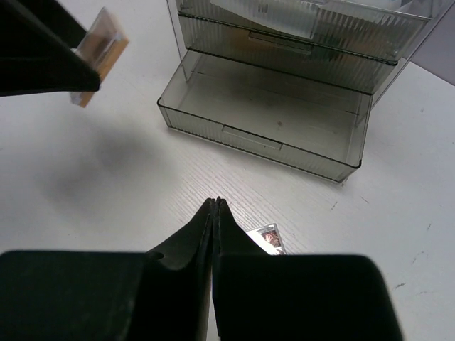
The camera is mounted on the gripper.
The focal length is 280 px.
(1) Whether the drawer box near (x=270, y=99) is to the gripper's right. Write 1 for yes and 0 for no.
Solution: 1
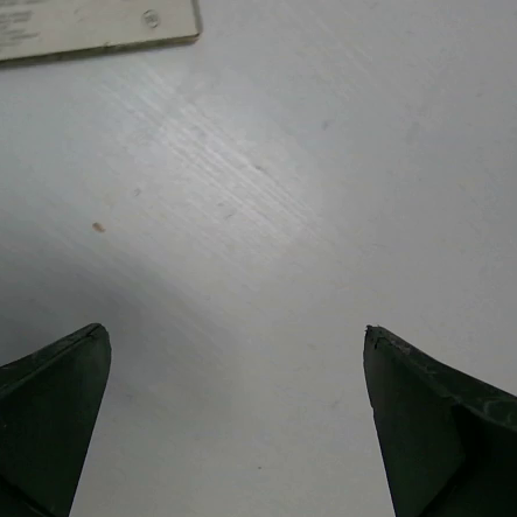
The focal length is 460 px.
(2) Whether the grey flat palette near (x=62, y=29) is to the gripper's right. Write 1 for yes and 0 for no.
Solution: 0
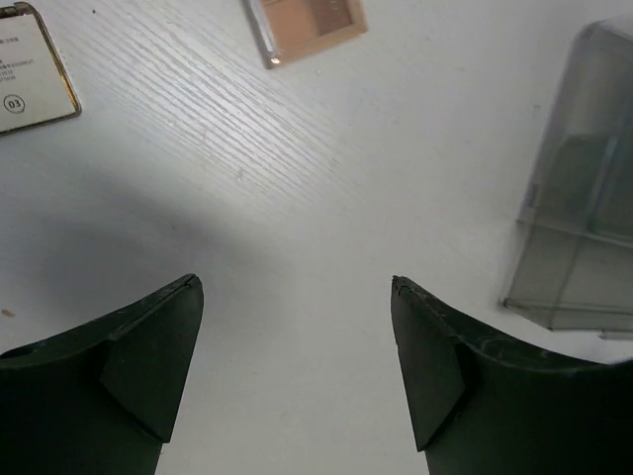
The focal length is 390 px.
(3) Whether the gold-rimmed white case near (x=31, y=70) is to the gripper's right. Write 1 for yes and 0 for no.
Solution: 0
